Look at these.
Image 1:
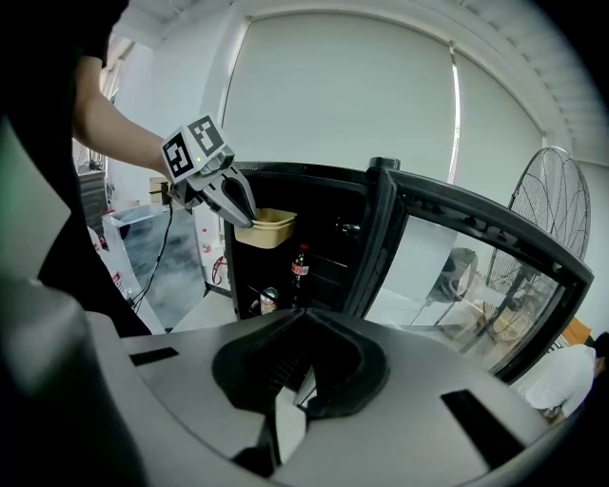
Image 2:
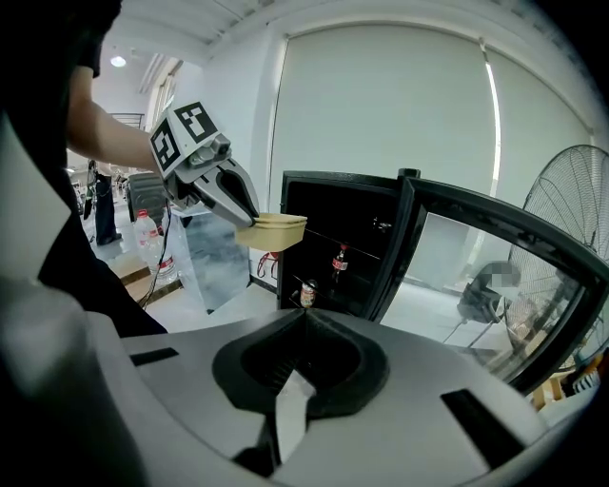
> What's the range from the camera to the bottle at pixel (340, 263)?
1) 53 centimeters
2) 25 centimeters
1
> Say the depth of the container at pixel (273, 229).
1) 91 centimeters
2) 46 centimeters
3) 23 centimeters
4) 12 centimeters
3
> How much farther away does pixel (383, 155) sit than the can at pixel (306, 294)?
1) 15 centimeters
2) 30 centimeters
2
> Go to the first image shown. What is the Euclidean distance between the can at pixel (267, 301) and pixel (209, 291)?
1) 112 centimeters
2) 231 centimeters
1
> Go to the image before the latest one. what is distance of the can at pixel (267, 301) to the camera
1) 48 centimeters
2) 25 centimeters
1
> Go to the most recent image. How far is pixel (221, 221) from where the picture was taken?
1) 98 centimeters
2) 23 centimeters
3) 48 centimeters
1
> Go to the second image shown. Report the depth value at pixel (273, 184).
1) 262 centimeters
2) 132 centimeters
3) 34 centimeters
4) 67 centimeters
2
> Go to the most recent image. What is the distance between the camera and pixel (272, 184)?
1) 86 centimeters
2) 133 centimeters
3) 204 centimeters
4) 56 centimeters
2
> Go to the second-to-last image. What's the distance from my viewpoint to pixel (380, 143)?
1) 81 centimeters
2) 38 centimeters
1
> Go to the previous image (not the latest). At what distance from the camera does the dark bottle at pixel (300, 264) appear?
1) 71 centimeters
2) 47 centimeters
2
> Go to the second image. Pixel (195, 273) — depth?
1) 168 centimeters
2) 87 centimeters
2
